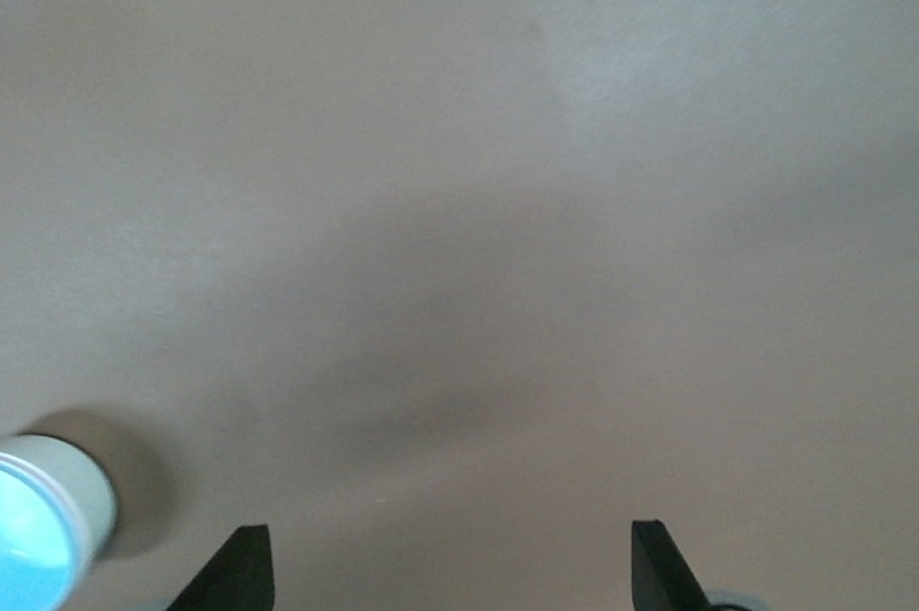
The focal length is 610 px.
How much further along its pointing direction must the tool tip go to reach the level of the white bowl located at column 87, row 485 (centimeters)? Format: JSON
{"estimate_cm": 23.6}

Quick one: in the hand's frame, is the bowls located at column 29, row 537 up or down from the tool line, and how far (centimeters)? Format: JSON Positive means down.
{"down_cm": 11.7}

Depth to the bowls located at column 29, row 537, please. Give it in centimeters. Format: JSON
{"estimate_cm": 40.0}

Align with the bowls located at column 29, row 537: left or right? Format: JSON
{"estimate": "left"}

